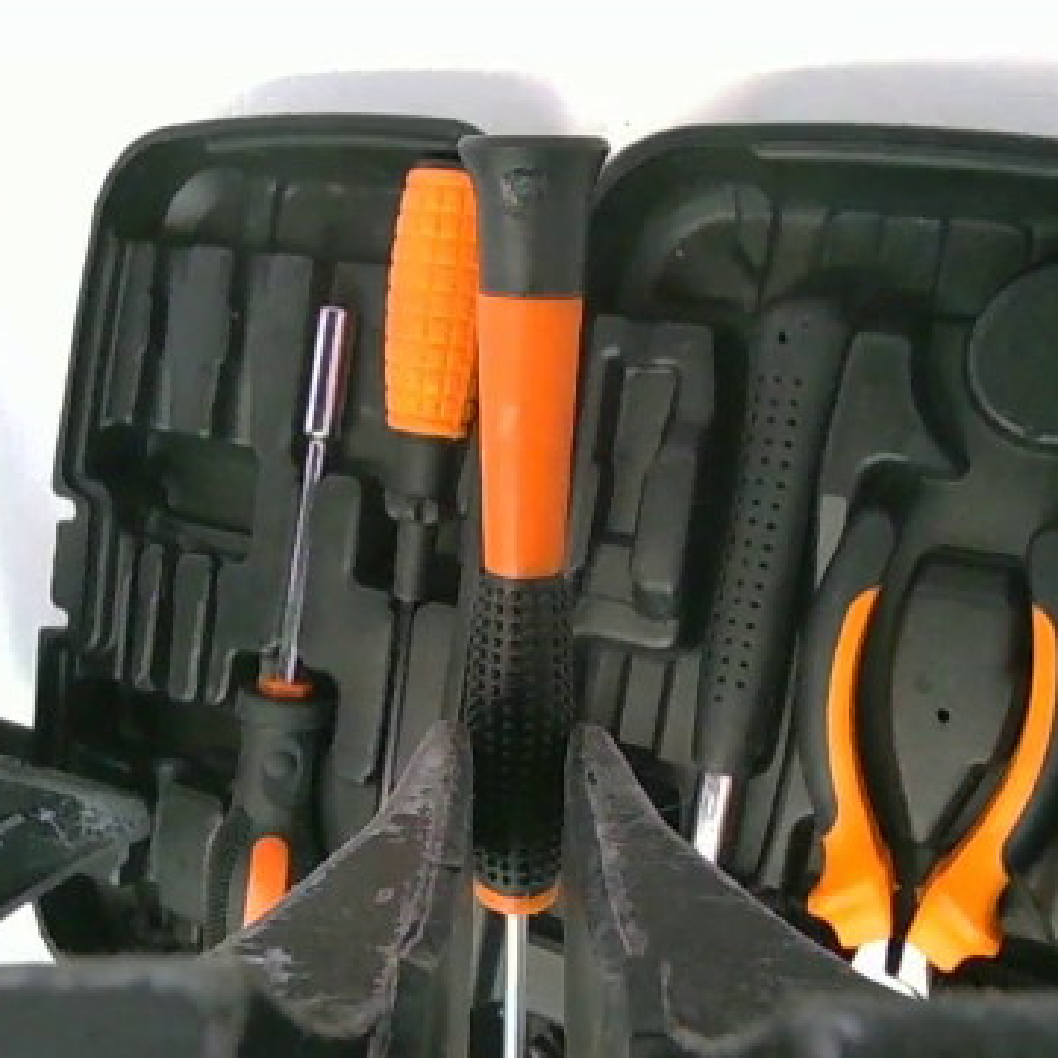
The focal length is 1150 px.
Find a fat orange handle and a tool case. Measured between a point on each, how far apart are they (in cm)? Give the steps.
Fat orange handle: at (439, 254), depth ≈ 26.7 cm
Tool case: at (1018, 336), depth ≈ 22.5 cm
Offset in the image plane ≈ 12.1 cm
Depth offset = 26.7 − 22.5 = 4.2 cm
Distance = √(offset in the image plane² + depth offset²) = √(12.1² + 4.2²) = 12.8 cm
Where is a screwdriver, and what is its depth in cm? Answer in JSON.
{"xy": [536, 180], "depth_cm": 12.0}
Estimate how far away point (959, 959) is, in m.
0.23
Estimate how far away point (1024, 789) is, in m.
0.22
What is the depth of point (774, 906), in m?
0.25
